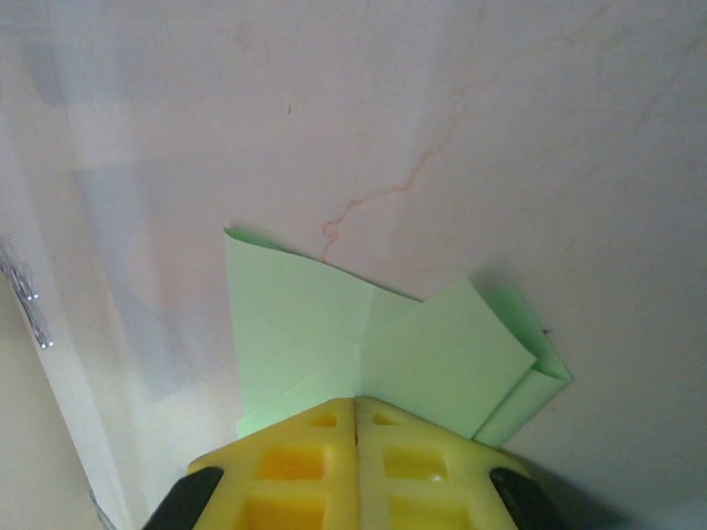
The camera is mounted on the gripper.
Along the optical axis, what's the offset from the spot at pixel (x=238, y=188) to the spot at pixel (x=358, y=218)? -0.026 metres
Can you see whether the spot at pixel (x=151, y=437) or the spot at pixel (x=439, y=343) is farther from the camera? The spot at pixel (x=151, y=437)
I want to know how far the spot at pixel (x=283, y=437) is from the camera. 0.073 metres
